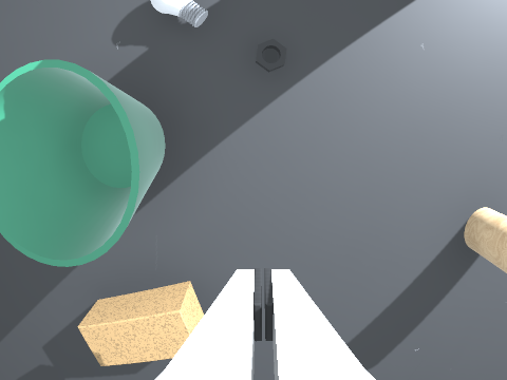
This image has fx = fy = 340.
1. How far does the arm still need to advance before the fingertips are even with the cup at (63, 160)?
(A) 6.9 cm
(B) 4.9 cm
A
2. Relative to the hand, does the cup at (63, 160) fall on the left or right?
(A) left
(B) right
A
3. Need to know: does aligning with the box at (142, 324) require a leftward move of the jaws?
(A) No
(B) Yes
B
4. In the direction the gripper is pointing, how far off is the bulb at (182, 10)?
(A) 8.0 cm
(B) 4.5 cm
A
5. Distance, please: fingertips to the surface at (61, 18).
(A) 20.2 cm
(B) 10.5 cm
A
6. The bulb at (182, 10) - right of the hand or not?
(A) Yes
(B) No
B
